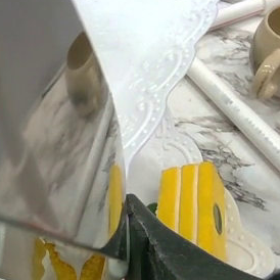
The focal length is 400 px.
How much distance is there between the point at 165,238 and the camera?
10.0cm

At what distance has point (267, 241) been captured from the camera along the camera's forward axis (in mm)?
390

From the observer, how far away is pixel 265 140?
444 mm

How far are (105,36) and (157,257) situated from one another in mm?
123

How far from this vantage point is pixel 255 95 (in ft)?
1.51

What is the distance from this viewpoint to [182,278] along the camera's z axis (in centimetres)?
7.1

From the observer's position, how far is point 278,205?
1.365 ft

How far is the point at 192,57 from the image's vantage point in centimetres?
16.0

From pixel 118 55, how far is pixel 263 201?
0.968 feet

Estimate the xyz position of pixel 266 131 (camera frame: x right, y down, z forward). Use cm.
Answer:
(13.1, -0.9, 44.8)

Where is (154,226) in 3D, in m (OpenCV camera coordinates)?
(0.004, 0.024, 0.111)

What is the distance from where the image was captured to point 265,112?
506mm

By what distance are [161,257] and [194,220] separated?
0.14 meters

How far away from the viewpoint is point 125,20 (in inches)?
7.54

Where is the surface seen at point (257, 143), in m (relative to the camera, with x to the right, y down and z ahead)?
(0.124, 0.004, 0.451)

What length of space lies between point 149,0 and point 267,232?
276 mm
